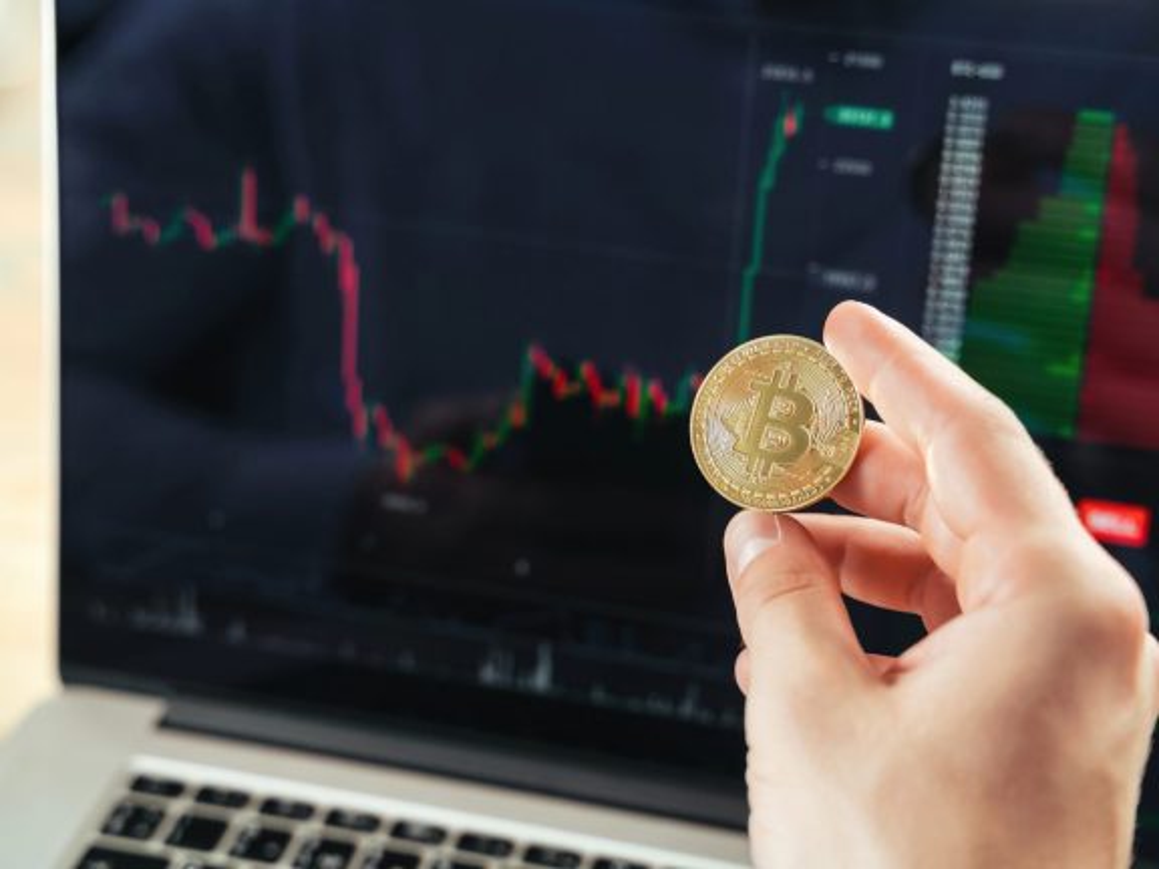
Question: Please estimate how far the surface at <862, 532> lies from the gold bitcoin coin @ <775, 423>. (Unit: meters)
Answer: approx 0.038 m

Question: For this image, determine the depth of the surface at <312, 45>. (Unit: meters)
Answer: 0.660 m, roughly.

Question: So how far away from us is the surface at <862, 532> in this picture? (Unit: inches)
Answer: Close to 22.0 in.

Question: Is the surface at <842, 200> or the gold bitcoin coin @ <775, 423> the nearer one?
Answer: Pretty sure it's the gold bitcoin coin @ <775, 423>.

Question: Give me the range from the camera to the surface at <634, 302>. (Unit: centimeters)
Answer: The surface at <634, 302> sits about 65.6 cm away.

